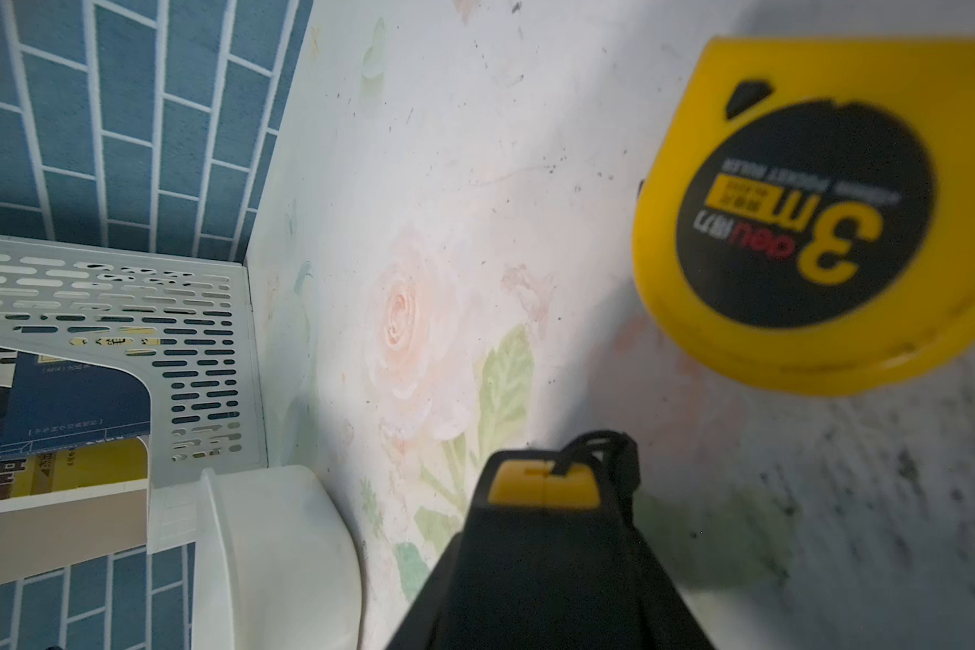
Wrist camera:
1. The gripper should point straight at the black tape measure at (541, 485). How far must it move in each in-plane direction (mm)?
right 1 millimetre, then up 26 millimetres
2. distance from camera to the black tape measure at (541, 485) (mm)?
78 millimetres
